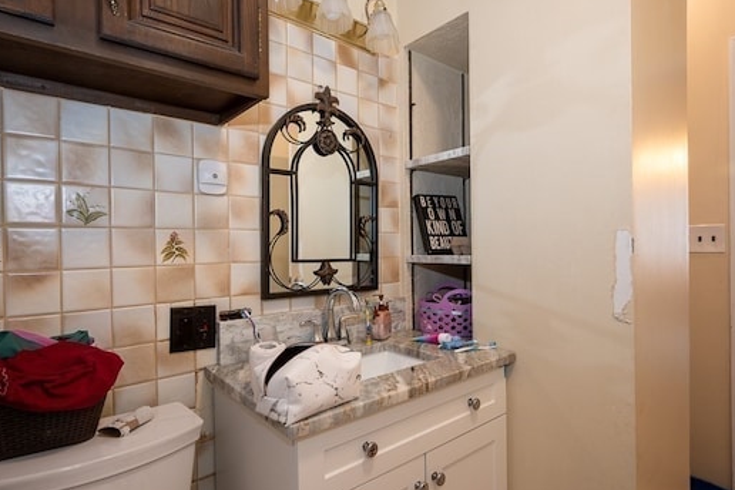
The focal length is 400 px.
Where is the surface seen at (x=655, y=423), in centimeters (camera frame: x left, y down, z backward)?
(-80, 50, -112)

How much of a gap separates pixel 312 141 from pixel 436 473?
42.2 inches

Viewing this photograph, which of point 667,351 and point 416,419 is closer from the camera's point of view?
point 416,419

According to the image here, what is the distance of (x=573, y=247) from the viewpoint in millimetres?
1126

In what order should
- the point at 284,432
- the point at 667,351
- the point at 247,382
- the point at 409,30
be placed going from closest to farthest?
the point at 284,432, the point at 247,382, the point at 667,351, the point at 409,30

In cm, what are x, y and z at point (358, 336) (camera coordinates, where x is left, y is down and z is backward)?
(4, 33, -142)

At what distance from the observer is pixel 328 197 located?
4.63 ft

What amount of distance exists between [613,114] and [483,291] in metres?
0.62

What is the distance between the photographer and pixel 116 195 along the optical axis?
992 mm

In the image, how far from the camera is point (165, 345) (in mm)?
1058

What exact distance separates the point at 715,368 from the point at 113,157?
2531 millimetres

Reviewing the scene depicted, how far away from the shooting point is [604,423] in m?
1.07

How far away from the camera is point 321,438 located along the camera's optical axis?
2.67 ft

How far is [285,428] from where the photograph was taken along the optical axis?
0.76 metres

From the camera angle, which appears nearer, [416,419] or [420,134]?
[416,419]

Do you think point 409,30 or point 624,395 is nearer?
point 624,395

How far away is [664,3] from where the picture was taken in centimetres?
119

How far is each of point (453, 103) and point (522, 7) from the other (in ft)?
1.90

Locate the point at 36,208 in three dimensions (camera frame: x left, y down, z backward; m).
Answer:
(0.76, -0.08, -0.89)

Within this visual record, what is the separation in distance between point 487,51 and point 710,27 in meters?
1.37

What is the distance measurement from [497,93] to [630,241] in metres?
0.60

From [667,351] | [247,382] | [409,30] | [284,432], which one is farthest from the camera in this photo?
[409,30]

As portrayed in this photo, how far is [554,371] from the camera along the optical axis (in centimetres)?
117
